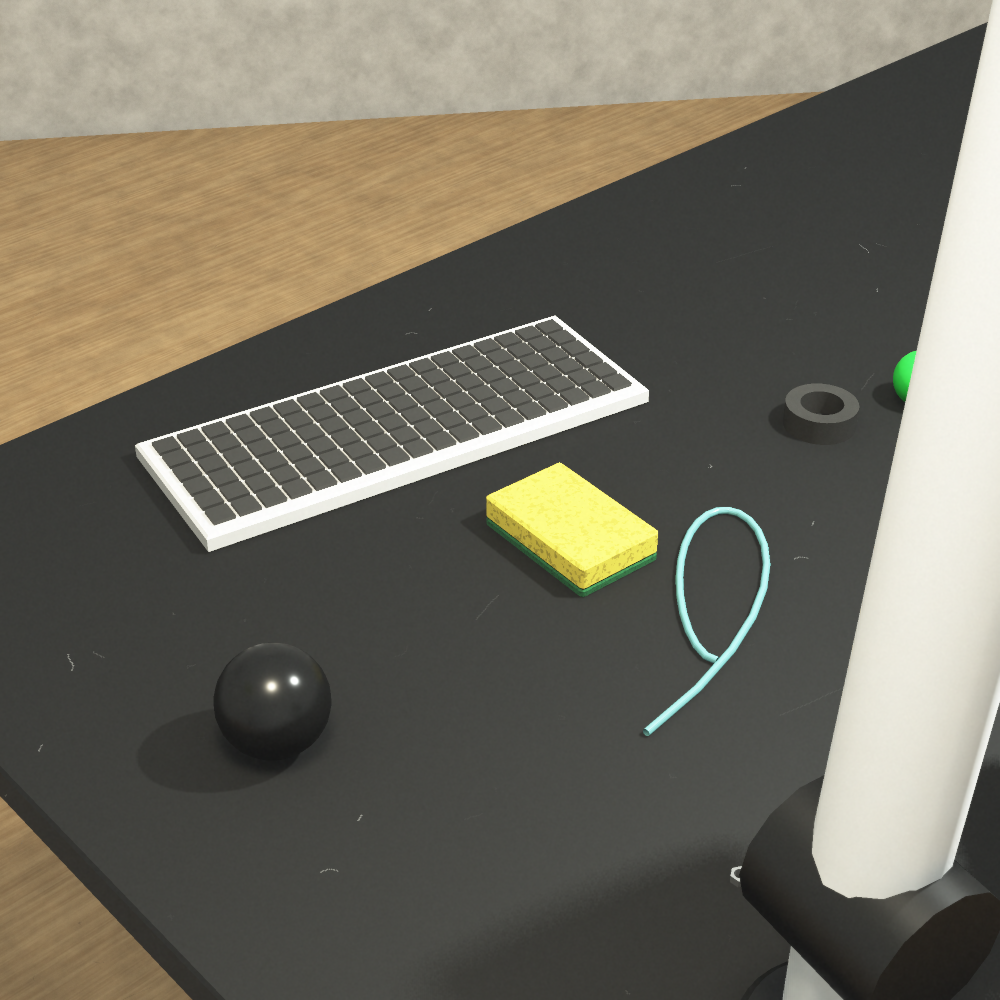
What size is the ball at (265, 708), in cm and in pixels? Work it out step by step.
Physical size ≈ 6.5 cm
Endpoints: (230, 743), (314, 660)
Apparent size = √((314 - 230)² + (743 - 660)²) = 118 px
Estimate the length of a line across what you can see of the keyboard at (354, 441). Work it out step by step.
Physical size ≈ 35.5 cm
Endpoints: (169, 499), (613, 362)
Apparent size = √((613 - 169)² + (499 - 362)²) = 465 px
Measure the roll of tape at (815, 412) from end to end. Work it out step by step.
Physical size ≈ 5.3 cm
Endpoints: (784, 409), (857, 418)
Apparent size = √((857 - 784)² + (418 - 409)²) = 74 px
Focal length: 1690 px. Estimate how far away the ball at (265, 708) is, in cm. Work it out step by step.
Distance = focal length × physical size / apparent size = 1690 × 6.5 / 118 = 93.1 cm
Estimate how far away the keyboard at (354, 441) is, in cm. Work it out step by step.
Distance = focal length × physical size / apparent size = 1690 × 35.5 / 465 = 129.0 cm
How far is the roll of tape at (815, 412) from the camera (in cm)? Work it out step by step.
Distance = focal length × physical size / apparent size = 1690 × 5.3 / 74 = 121.0 cm
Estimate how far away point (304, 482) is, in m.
1.163
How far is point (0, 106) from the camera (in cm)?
365.0
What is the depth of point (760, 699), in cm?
101.3
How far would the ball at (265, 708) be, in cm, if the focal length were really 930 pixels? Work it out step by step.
Distance = focal length × physical size / apparent size = 930 × 6.5 / 118 = 51.2 cm
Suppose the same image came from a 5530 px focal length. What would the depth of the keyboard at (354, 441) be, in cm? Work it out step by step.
Distance = focal length × physical size / apparent size = 5530 × 35.5 / 465 = 422.2 cm
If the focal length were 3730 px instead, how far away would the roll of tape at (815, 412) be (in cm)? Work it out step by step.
Distance = focal length × physical size / apparent size = 3730 × 5.3 / 74 = 267.1 cm
